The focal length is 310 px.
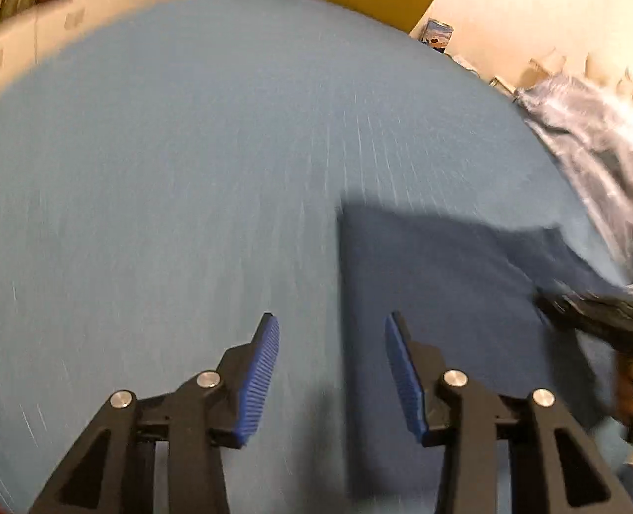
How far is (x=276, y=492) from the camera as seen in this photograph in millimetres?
136

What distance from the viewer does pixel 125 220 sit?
20.0 cm

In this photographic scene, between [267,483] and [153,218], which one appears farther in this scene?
[153,218]

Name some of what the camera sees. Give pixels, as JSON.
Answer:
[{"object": "jeans", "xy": [433, 287]}]

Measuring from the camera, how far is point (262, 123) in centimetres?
32.4

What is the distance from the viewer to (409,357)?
0.11 meters

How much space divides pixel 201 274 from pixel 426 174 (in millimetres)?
320

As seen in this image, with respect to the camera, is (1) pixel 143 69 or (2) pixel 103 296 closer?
(2) pixel 103 296

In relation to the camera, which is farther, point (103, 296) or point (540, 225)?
point (540, 225)

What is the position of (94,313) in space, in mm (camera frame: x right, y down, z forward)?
(-144, 38, 156)

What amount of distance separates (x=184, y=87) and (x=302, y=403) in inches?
14.89

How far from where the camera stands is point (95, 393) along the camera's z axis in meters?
0.13

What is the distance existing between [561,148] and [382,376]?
48.22 inches

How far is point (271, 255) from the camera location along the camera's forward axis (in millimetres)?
230

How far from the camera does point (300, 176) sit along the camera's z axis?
29.2 cm

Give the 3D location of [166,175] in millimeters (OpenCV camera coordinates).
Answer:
(-132, -70, 236)

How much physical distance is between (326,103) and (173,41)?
0.32 metres

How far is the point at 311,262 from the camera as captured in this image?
9.38 inches
